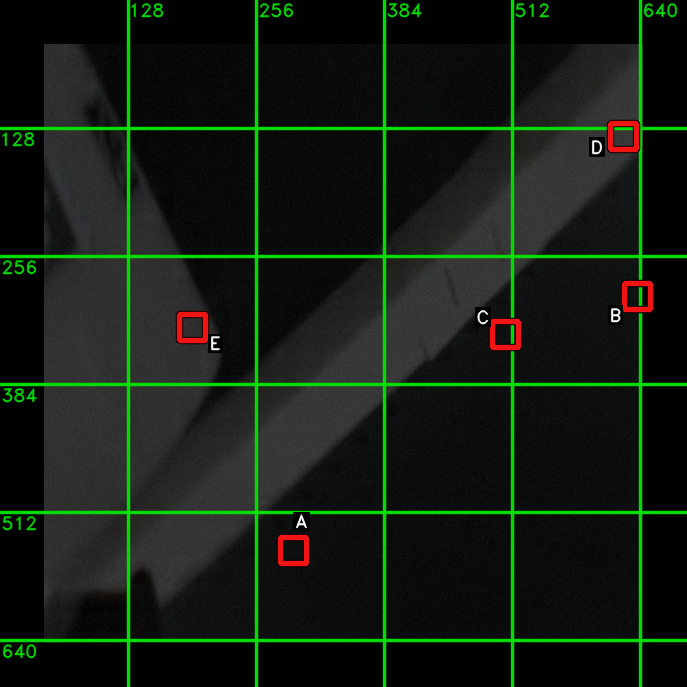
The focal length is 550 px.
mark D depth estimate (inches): 8
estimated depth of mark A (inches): 10
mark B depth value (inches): 10
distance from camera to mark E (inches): 7
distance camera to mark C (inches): 10
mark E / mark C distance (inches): 6
